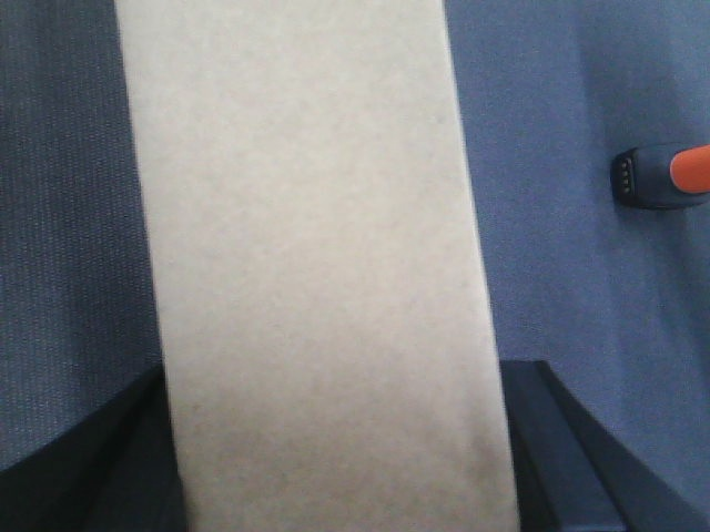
- less depth (the spot at pixel (201, 430) vs the spot at pixel (92, 116)): the spot at pixel (201, 430)
- true distance the spot at pixel (92, 116) to the spot at pixel (201, 430): 21.3 centimeters
- the spot at pixel (255, 206) z distance from camera: 8.1 centimeters
- measured distance the spot at pixel (255, 206) to the spot at pixel (189, 461): 3.7 centimeters
- straight-line distance the spot at pixel (397, 502) to the spot at pixel (143, 30): 7.8 centimeters
